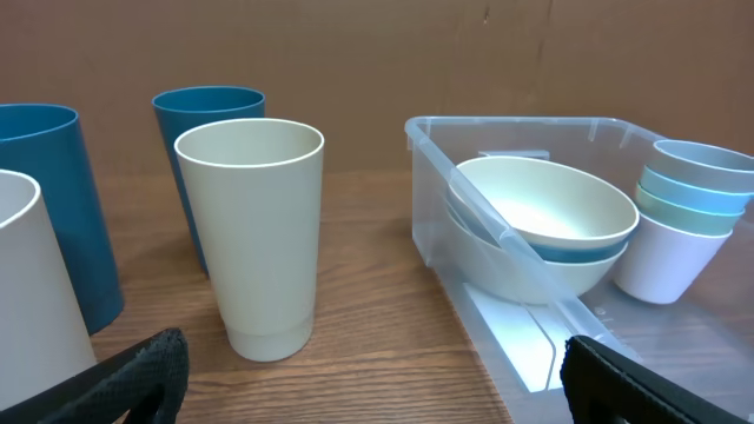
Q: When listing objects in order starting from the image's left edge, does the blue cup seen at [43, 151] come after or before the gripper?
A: before
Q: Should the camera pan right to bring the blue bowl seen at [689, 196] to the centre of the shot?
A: yes
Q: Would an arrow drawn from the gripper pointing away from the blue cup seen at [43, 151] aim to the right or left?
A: right
